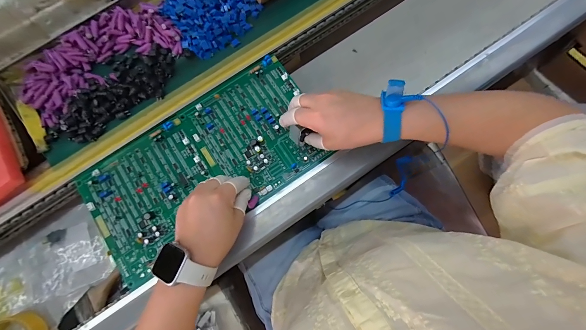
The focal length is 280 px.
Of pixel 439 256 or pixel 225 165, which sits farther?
pixel 225 165

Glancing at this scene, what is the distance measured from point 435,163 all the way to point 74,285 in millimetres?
740

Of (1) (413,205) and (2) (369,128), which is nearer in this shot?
(2) (369,128)

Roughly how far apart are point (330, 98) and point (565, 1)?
0.414 m

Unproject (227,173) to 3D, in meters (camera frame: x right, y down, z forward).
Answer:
(-0.095, 0.012, 0.404)

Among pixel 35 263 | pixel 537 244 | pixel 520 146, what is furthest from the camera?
pixel 35 263

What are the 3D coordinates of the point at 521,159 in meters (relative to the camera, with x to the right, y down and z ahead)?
(0.243, -0.006, 0.293)

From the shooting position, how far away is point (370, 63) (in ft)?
1.747

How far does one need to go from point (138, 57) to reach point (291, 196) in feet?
1.074

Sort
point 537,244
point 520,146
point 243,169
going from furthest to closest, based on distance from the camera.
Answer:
point 243,169 > point 520,146 > point 537,244

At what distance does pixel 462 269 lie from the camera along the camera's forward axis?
0.252m

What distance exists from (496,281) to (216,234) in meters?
0.261

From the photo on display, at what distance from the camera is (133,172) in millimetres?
409

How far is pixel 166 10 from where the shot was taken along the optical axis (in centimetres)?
43.1

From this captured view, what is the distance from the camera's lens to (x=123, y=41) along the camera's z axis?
17.15 inches

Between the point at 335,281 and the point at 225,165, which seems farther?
the point at 225,165

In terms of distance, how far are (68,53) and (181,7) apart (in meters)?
0.186

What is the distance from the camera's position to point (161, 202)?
39.9 cm

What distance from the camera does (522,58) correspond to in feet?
1.332

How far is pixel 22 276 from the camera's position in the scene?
461mm

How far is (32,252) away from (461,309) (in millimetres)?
628

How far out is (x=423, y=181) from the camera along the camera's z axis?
0.753m

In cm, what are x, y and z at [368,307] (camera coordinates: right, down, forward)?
(7.0, 13.3, 25.8)
